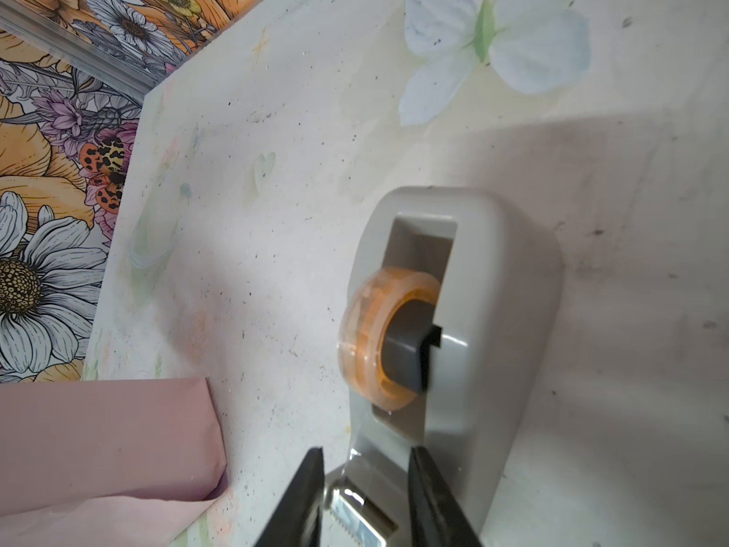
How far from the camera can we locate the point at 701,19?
0.326ft

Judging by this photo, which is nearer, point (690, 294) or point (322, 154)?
point (690, 294)

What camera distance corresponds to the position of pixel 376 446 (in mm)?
110

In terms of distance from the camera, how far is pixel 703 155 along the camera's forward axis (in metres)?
0.09

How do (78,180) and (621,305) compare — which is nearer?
(621,305)

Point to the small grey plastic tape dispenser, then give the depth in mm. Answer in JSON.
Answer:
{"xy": [504, 308], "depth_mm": 80}

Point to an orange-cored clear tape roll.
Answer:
(386,336)

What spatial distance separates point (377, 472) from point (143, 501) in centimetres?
17.8

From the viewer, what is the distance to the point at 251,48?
331mm

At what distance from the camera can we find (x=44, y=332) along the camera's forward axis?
2.133ft

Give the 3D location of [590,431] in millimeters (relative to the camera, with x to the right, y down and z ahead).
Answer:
(72, 47, 95)

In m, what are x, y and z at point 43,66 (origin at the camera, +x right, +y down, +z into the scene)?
(-0.614, -0.369, 0.607)

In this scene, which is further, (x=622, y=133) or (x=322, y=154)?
(x=322, y=154)

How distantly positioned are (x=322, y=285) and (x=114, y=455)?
16.9cm

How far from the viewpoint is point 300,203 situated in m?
0.22

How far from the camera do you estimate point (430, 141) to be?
0.520ft

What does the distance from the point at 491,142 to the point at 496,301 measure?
0.286 feet

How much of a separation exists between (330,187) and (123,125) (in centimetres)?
75.9

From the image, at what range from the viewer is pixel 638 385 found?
0.297 ft
